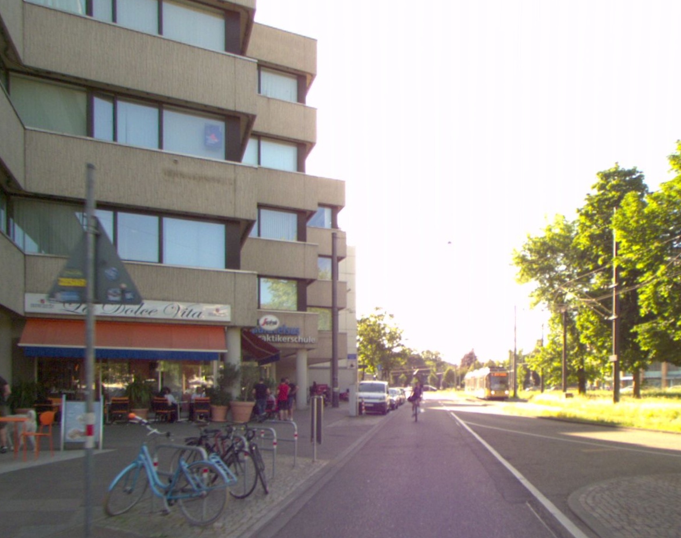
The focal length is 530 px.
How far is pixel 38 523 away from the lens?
6363 millimetres

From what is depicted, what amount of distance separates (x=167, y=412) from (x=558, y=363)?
107 feet

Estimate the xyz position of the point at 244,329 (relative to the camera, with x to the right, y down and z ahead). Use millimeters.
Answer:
(-3373, 2392, 20652)

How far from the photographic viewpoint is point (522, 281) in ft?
135

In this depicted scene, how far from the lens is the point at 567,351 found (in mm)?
39869

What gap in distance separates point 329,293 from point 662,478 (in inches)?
1331

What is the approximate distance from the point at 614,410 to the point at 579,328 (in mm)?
8369

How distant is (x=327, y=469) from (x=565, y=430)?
1178 cm

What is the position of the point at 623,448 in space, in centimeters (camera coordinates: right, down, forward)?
(747, 456, 1219)

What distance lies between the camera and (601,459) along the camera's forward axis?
10236 millimetres

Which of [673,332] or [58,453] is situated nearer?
[58,453]

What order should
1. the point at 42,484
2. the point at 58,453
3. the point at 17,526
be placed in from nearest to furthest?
the point at 17,526, the point at 42,484, the point at 58,453

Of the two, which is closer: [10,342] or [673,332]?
[10,342]

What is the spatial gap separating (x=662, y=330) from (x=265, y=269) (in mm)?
21363

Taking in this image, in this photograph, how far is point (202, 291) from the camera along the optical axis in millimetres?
19759

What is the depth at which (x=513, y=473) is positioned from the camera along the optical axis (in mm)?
9076

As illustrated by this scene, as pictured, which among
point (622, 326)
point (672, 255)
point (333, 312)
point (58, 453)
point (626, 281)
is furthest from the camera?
point (333, 312)

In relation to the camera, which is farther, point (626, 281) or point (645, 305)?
point (626, 281)

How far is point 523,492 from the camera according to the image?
7.41 m

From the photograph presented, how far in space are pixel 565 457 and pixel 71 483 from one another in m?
9.66

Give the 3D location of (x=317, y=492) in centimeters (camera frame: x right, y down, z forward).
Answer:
(-34, 358, 811)

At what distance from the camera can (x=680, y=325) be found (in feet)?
75.5

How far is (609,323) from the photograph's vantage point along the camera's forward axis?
31219mm
